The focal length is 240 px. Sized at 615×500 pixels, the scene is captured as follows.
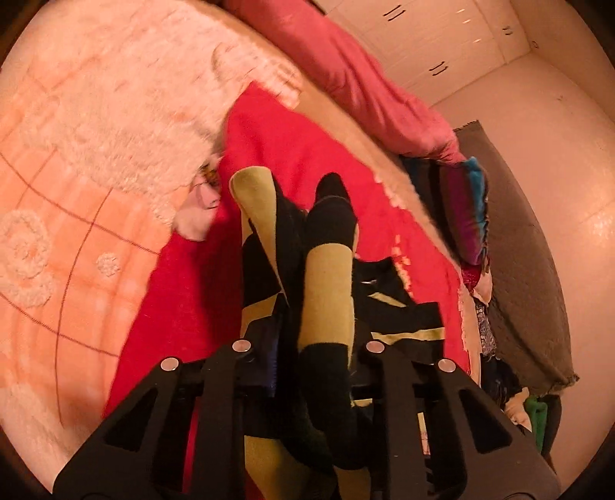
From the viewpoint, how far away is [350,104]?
0.563 metres

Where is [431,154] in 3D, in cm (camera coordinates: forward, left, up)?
(72.9, -45.0, 33.1)

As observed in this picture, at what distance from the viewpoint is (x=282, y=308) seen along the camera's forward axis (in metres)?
0.103

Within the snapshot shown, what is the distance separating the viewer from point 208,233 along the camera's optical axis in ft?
0.565

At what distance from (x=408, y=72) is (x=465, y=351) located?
2606mm

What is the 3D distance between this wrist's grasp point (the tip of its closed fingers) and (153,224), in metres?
0.129

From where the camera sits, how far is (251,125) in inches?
8.87

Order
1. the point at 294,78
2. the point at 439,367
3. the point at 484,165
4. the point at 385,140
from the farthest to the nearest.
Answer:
the point at 484,165 → the point at 385,140 → the point at 294,78 → the point at 439,367

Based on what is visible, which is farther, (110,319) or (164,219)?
(164,219)

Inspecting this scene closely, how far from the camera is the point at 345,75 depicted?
1.664 feet

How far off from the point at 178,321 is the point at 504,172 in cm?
205.7

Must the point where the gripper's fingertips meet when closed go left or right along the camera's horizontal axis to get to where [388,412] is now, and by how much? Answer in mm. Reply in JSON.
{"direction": "right", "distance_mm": 22}

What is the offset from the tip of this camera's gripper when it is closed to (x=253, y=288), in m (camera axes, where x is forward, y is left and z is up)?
(0.002, 0.031, 0.010)

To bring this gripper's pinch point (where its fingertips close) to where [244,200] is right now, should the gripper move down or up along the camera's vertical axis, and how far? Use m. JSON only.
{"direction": "up", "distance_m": 0.057}

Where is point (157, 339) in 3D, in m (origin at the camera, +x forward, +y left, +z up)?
(0.118, 0.094, -0.059)

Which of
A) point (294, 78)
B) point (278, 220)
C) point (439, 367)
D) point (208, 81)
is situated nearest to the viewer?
point (439, 367)

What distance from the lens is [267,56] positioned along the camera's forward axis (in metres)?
0.401

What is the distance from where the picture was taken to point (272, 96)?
11.75 inches

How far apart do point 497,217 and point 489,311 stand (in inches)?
25.42

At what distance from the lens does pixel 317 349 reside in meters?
0.068

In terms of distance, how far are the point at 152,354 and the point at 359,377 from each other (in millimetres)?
124

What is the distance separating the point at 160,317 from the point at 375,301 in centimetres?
25.1

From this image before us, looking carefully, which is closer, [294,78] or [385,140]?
[294,78]

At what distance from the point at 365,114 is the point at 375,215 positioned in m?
0.379

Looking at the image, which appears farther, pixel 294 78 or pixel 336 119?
pixel 336 119

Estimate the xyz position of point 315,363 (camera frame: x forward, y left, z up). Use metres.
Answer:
(0.066, -0.003, -0.036)

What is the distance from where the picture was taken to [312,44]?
456 mm
